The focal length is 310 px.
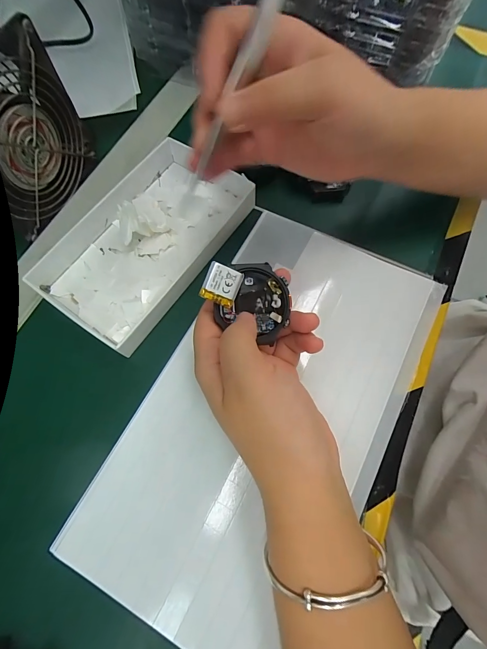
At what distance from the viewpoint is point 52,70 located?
0.803 feet

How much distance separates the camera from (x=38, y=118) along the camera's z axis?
248 mm

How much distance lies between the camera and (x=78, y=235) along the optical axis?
0.27 meters

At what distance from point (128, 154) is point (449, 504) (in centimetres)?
39.4

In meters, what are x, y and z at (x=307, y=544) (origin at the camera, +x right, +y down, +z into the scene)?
(0.029, 0.101, 0.144)

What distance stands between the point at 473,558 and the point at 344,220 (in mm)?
271

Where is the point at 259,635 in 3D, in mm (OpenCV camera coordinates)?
(10, 183, 184)

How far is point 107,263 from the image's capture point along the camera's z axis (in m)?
0.26

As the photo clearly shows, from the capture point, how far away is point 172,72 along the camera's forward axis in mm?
346

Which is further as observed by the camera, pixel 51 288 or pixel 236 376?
pixel 51 288

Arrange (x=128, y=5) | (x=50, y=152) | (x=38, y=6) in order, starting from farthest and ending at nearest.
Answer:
(x=38, y=6) → (x=128, y=5) → (x=50, y=152)

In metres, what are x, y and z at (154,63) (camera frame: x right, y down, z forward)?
(-0.097, -0.286, 0.343)

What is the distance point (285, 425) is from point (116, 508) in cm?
14.3

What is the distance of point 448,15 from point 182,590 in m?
0.43

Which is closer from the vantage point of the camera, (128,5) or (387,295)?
(387,295)

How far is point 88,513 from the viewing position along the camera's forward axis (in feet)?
0.68

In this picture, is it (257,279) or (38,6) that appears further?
(38,6)

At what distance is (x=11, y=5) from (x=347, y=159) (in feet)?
1.75

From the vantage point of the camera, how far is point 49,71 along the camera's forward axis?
0.24 meters

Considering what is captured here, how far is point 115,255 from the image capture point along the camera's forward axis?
26.6 centimetres

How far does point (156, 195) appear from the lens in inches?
11.24

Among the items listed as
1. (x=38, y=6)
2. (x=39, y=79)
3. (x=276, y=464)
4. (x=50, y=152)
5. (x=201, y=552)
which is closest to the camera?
(x=276, y=464)
